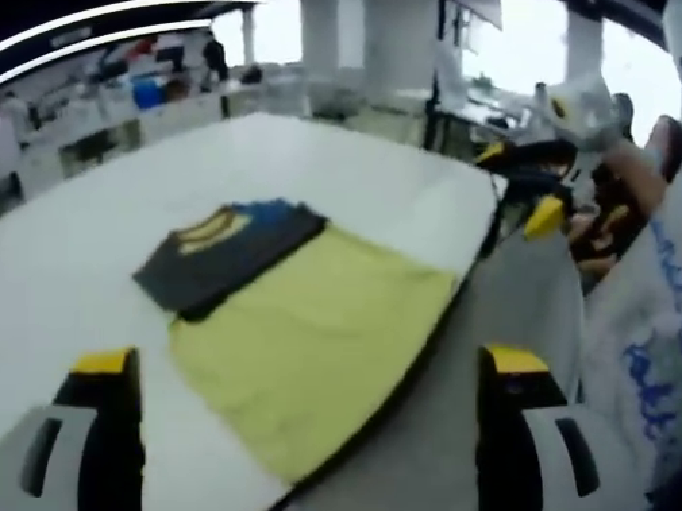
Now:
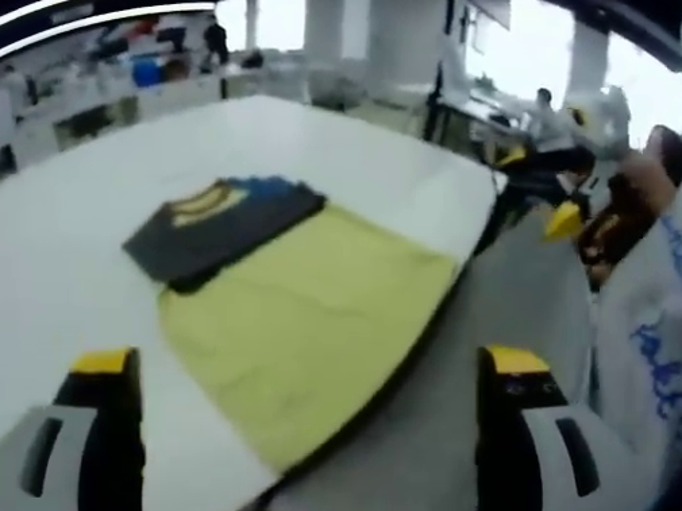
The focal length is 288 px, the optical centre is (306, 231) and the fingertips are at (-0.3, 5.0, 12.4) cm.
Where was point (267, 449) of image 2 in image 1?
[275, 464]
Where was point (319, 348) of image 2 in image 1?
[321, 370]
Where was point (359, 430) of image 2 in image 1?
[364, 444]
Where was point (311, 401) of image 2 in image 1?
[315, 419]
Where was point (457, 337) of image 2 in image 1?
[458, 347]
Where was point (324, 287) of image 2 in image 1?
[325, 310]
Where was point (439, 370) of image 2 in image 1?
[441, 382]
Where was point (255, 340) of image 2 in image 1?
[260, 365]
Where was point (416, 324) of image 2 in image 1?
[415, 343]
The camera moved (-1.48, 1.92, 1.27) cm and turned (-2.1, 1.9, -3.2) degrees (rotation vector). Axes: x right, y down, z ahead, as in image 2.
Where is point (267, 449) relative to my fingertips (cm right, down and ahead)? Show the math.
Same point in image 1: (275, 464)
Lens distortion: too large to triangulate
Depth by eye ≈ 19.1 cm
Right of the camera ≈ -3.3 cm
Down from the camera ≈ 18.6 cm
From the fingertips = (right, down, depth) − fingertips = (-3.3, 18.6, 19.1) − (-0.3, 5.0, 12.4) = (-3.0, 13.6, 6.7) cm
Between the fingers? no
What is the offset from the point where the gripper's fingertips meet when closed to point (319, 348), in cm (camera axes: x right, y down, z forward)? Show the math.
Same point in image 1: (321, 370)
Lens distortion: small
Corrected for the turn = (321, 370) rotated by (2.1, -1.9, 3.2) degrees = (304, 357)
Disparity in x = 304 − 319 = -15 px
Pixels from centre = 304 − 306 = -2 px
Depth = (focal length × move right − pixels from centre × move ahead) / disparity = (288 × (-1.48) − (-2) × 1.27) / (-15) = (-426.24 − (-2.54)) / (-15) = -423.7 / (-15) = 28.2 cm
Right of the camera ≈ 1.3 cm
Down from the camera ≈ 12.2 cm
From the fingertips = (right, down, depth) − fingertips = (1.3, 12.2, 28.2) − (-0.3, 5.0, 12.4) = (1.6, 7.2, 15.8) cm
Between the fingers? no
